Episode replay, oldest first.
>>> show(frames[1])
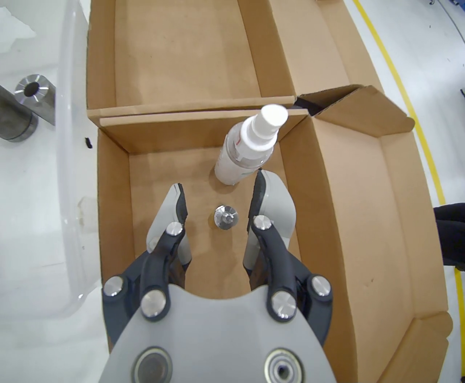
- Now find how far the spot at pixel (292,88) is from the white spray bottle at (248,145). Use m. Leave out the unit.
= 0.125
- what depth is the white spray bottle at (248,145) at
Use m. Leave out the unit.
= 0.118
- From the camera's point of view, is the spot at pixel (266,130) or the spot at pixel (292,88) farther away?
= spot at pixel (292,88)
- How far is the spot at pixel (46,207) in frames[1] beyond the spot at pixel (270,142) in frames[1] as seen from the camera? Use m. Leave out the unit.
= 0.078
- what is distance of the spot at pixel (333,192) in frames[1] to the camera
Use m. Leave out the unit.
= 0.180
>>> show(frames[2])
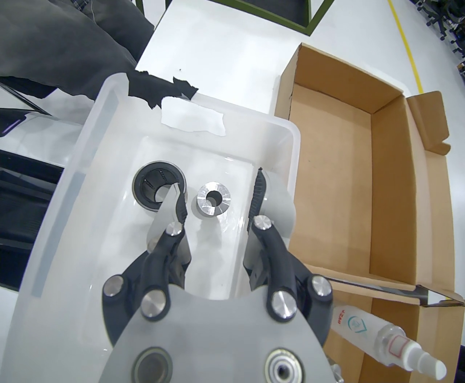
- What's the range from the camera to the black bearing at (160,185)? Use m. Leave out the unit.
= 0.205
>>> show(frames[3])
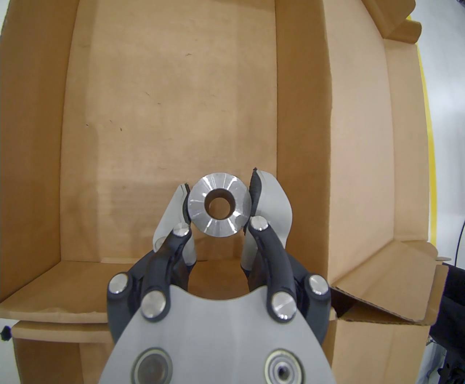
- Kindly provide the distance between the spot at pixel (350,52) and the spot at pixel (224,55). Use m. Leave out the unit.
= 0.117
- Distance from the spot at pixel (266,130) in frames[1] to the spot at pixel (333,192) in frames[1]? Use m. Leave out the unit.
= 0.125
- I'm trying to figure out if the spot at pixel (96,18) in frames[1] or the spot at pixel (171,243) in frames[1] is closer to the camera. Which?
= spot at pixel (171,243) in frames[1]
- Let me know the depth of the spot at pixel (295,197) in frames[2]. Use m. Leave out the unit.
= 0.267
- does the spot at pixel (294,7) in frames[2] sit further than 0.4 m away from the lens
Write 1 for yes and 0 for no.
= 1
